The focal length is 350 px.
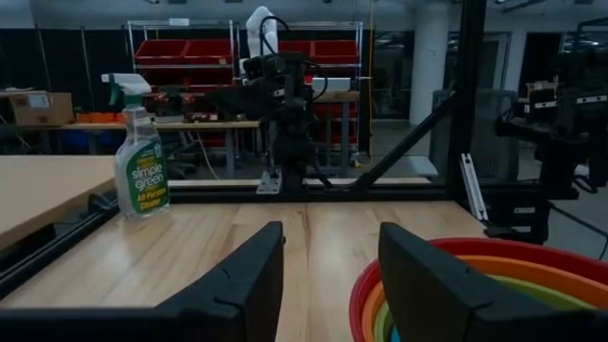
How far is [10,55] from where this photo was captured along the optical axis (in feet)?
11.12

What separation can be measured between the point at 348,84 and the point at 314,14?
80.48 inches

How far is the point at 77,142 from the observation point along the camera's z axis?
2858 mm

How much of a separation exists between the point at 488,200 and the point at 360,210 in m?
0.28

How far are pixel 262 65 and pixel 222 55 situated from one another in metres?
2.76

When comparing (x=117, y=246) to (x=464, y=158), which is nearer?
(x=117, y=246)

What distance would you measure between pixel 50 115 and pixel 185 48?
1.28 meters

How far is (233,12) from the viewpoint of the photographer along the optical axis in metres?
4.05

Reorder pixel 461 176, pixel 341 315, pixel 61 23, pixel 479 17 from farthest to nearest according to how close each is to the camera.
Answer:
1. pixel 61 23
2. pixel 461 176
3. pixel 479 17
4. pixel 341 315

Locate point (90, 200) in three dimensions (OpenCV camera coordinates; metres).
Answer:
(-0.430, 0.060, 0.704)

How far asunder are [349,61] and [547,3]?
9.146 ft

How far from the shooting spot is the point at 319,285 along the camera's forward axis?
0.46 meters

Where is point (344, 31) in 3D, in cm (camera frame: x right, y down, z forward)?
(41.2, -140.7, 357.0)

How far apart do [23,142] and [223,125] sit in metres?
1.85

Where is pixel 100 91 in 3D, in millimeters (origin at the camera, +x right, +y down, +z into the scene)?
(-1984, -774, 3425)

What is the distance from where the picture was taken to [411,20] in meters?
4.29

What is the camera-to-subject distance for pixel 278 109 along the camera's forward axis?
2.043 feet

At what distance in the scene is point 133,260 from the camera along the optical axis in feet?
1.71

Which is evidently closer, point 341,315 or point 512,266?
point 512,266

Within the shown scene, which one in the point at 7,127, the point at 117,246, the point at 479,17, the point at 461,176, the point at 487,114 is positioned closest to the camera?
the point at 117,246

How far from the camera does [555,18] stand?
417.1 cm

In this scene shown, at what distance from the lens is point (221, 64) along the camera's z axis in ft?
10.19

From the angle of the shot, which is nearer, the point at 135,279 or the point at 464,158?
the point at 135,279
